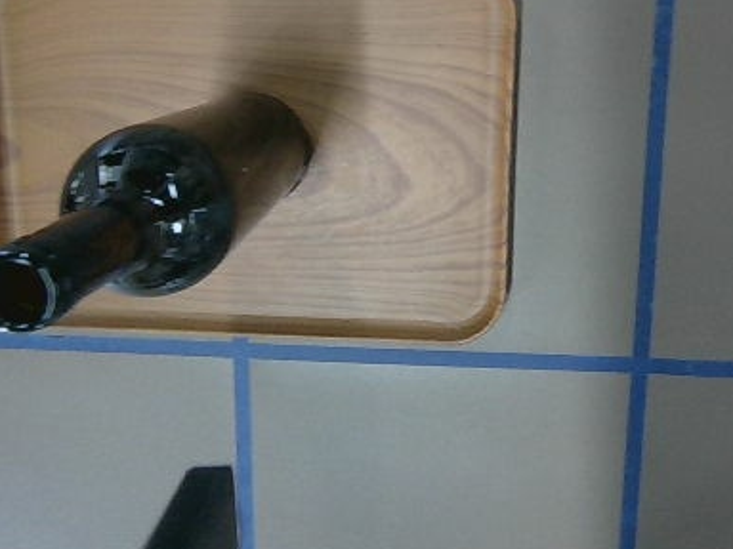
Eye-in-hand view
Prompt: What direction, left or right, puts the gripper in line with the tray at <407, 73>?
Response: Left

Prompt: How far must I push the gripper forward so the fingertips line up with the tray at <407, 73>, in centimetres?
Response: 35.1 centimetres

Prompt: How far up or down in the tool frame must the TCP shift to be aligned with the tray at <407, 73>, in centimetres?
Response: Up by 7.3 centimetres

